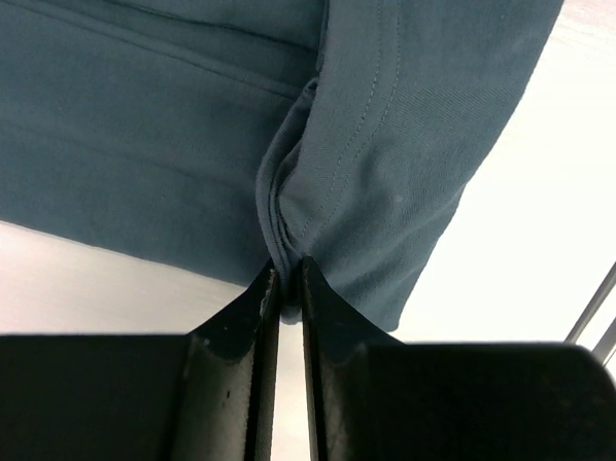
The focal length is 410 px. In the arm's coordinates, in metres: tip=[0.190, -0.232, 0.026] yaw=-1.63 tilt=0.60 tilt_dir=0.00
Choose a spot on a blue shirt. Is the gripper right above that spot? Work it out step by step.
Blue shirt: at (389, 121)
Where the gripper would land: (287, 266)
Offset right in the image ≈ 0.034 m
Offset up in the image ≈ 0.052 m
Image right, in the arm's axes = (cos(yaw), sin(yaw)) = (cos(-1.63), sin(-1.63)) = (-0.059, -0.998)
Image up, in the arm's axes = (-sin(yaw), cos(yaw)) = (0.998, -0.059)
Move = offset right * image right + offset up * image up = 0.034 * (-0.059, -0.998) + 0.052 * (0.998, -0.059) = (0.050, -0.037) m
Target = tip + move = (0.190, -0.232) + (0.050, -0.037) = (0.240, -0.269) m
Length of the move = sqrt(0.050^2 + (-0.037)^2) = 0.062 m
Lined up (within 0.02 m)? 0.062 >= 0.02, so no
